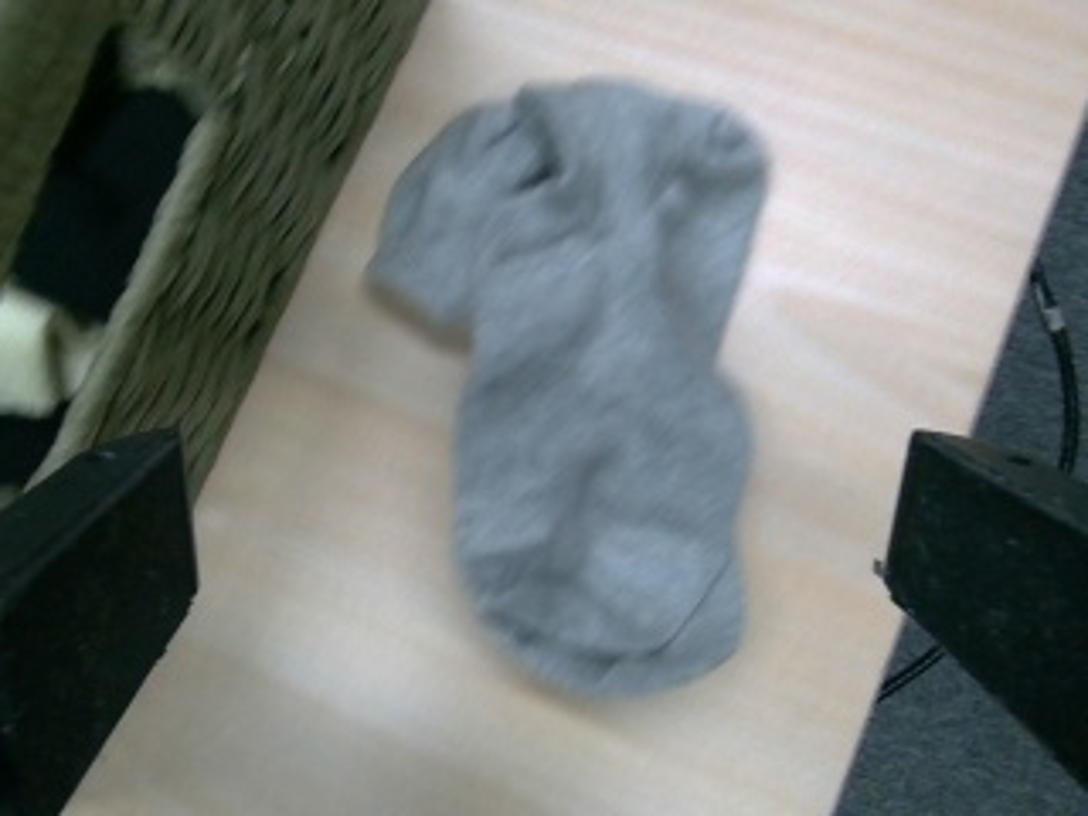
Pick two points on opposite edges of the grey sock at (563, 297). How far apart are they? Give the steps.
Actual span ≈ 15.1 cm
Opposite edges: (542, 678), (575, 84)
Span in pixels = √((575 - 542)² + (678 - 84)²) = 595 px
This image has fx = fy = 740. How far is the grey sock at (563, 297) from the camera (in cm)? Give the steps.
Distance from the camera = focal length × actual span / span in pixels = 740 × 15.1 / 595 = 18.8 cm
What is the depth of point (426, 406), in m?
0.203
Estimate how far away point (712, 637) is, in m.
0.186
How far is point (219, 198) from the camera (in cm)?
15.0
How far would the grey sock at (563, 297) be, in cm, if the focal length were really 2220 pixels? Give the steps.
Distance from the camera = focal length × actual span / span in pixels = 2220 × 15.1 / 595 = 56.3 cm
